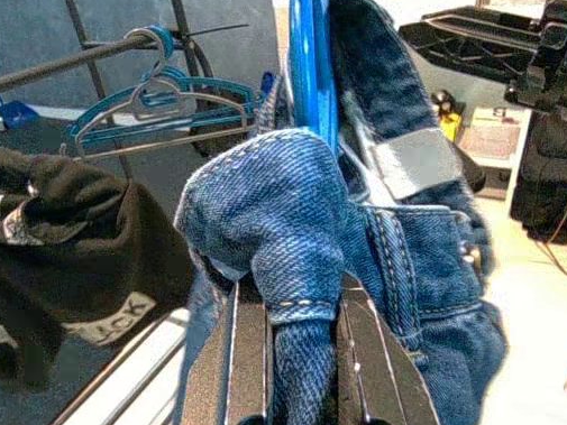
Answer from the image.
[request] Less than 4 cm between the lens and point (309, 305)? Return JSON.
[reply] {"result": false}
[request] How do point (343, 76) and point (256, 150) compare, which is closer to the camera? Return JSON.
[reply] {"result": "point (256, 150)"}
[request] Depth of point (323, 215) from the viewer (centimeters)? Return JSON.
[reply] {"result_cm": 8.7}
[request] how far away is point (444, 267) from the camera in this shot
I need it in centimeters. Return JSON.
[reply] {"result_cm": 14.4}
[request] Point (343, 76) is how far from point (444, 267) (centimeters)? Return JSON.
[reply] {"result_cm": 11.5}
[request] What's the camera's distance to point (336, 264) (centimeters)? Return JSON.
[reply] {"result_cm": 8.5}
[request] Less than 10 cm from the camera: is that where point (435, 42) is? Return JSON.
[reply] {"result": false}
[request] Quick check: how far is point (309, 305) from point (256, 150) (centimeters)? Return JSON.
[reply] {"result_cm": 3.1}
